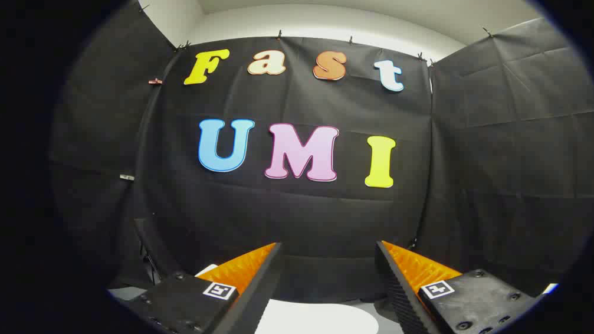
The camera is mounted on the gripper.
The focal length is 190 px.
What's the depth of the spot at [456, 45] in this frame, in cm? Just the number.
149.5
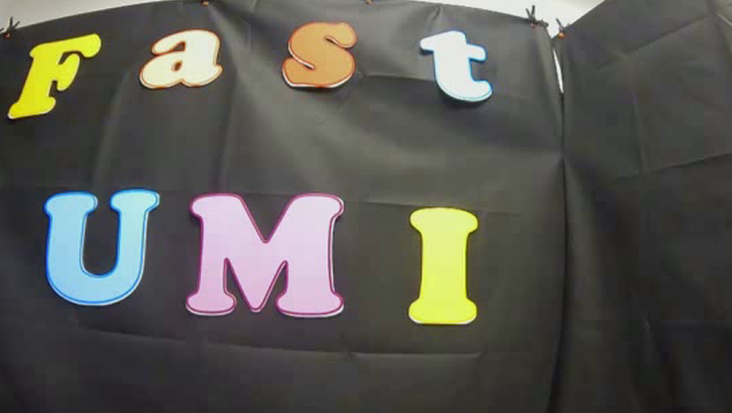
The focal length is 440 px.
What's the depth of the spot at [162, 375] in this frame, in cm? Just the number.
86.2
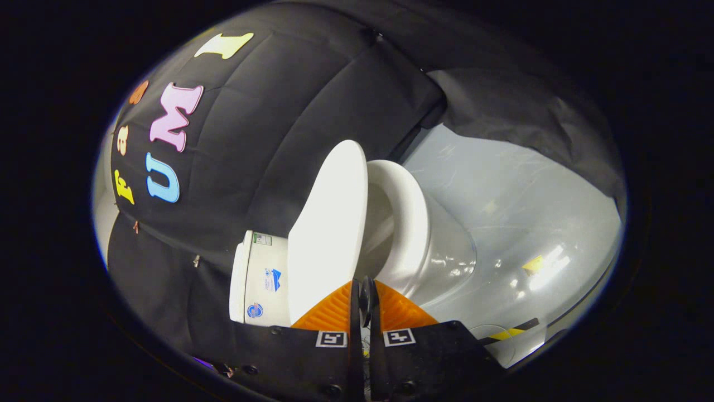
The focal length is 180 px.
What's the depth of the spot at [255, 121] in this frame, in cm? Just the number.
44.8
